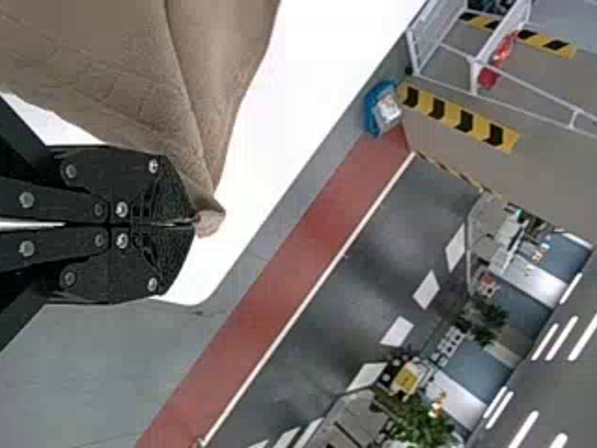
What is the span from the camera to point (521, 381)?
10.501 m

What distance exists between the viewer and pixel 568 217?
239.1cm

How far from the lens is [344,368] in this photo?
5.579 meters

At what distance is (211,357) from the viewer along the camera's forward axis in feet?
8.542

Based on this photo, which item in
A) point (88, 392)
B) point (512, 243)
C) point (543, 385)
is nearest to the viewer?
point (88, 392)

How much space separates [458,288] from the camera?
33.841 feet

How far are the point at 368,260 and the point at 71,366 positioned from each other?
8.981ft

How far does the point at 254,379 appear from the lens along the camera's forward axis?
3360 millimetres

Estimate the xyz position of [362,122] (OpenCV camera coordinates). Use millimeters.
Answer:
(395, -618, 2435)

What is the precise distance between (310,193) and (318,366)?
2.800 metres

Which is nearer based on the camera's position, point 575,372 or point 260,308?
point 260,308

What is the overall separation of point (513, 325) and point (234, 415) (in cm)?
1262.4

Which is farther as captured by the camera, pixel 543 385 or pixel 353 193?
pixel 543 385

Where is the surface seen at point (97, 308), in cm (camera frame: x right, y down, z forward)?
(-79.0, 33.6, 166.3)

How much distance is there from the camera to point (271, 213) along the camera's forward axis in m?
2.237

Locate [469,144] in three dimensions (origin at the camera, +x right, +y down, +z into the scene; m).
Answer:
(1.055, -0.490, 2.419)

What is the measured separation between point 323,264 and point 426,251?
9.535 feet

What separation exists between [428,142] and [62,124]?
106.74 inches

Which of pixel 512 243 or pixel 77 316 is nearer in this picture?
pixel 77 316

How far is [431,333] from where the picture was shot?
11.184 m

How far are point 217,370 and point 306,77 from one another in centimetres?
251.4

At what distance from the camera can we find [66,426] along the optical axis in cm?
189.0

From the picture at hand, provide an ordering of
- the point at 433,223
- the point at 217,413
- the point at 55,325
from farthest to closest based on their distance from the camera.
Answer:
the point at 433,223, the point at 217,413, the point at 55,325
